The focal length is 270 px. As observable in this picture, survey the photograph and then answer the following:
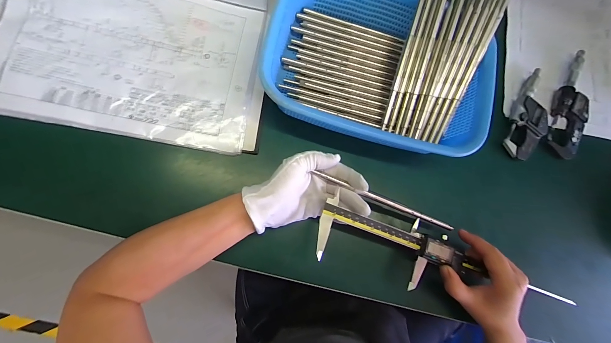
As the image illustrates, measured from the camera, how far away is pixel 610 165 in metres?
0.429

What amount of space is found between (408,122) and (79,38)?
1.425 feet

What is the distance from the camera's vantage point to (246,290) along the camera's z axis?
1.679 ft

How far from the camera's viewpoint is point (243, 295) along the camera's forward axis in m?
0.518

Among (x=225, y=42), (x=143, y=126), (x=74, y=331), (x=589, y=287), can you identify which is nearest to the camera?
(x=74, y=331)

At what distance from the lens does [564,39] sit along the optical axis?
0.446 meters

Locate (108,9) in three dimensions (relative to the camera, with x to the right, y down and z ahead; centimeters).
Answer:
(-25.4, -20.9, 34.6)

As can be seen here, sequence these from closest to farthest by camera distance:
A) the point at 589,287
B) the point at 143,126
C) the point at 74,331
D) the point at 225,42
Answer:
the point at 74,331
the point at 143,126
the point at 225,42
the point at 589,287

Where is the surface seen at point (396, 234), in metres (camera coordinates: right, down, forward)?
(0.110, 0.076, 0.325)

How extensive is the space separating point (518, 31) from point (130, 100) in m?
0.604

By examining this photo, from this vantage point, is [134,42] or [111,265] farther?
[134,42]

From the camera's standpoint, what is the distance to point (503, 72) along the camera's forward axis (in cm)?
43.9

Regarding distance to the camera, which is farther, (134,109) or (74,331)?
(134,109)

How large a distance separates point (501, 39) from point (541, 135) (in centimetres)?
17.9

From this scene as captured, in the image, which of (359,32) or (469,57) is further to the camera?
(359,32)

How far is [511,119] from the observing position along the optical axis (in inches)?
16.29

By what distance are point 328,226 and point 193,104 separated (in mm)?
231

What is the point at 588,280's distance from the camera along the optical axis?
1.389 feet

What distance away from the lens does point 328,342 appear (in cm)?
38.1

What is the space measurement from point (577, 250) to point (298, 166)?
49.0 centimetres

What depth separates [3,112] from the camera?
313 mm

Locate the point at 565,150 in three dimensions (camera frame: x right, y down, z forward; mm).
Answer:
(401, -33, 415)

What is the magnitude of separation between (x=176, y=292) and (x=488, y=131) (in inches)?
39.11
